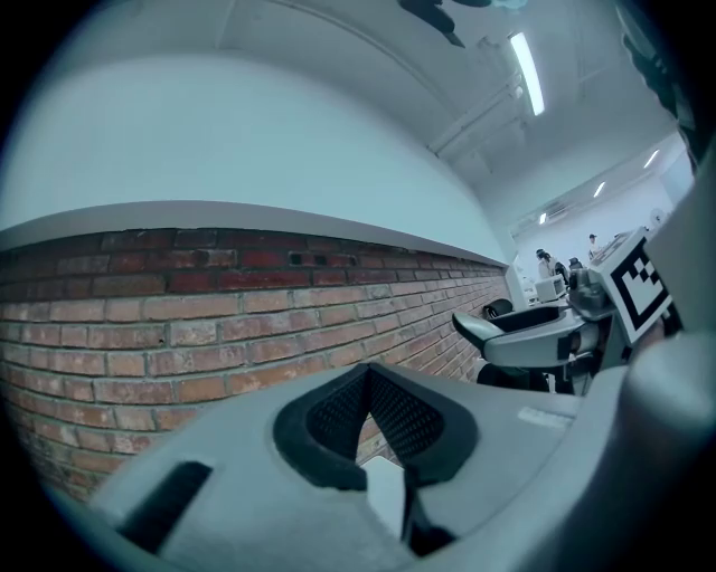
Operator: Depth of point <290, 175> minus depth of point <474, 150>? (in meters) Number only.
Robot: -1.41
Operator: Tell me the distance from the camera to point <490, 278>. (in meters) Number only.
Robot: 1.60
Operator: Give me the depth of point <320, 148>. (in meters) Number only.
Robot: 0.47
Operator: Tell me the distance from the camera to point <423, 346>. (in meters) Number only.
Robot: 0.64
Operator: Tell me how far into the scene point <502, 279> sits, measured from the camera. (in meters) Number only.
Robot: 2.08
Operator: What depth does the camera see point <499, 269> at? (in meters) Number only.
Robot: 2.14
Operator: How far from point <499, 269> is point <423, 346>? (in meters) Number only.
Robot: 2.42
